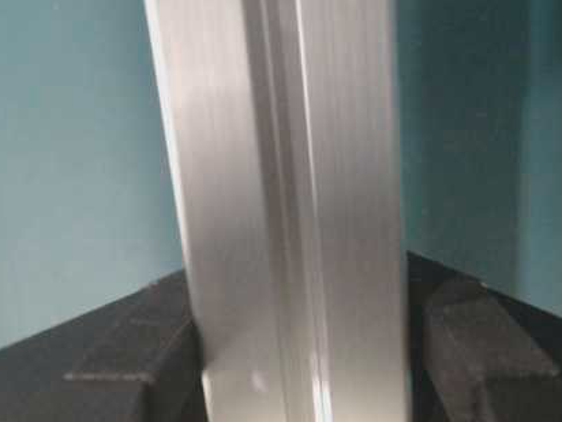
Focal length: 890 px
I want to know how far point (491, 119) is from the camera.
approx. 7.3 in

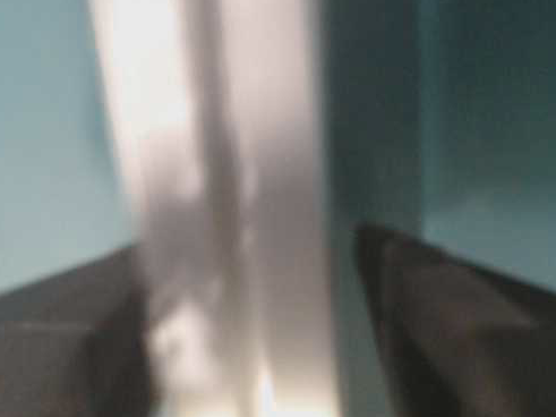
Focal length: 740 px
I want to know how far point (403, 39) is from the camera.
approx. 5.9 in

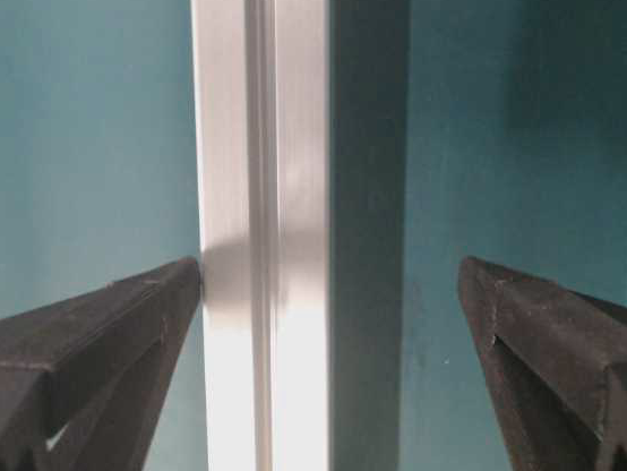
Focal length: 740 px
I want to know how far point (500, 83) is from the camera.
approx. 8.2 in

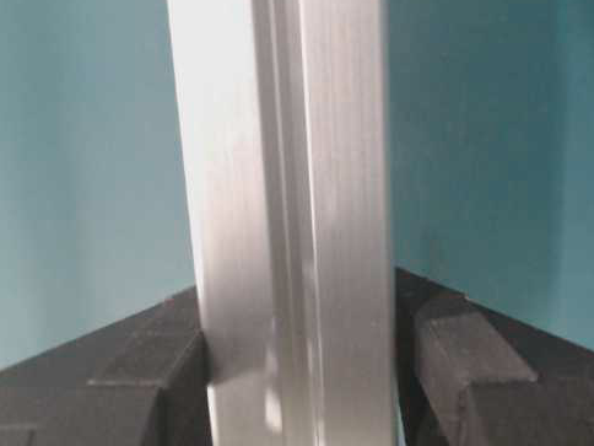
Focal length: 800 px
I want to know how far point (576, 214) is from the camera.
approx. 9.7 in

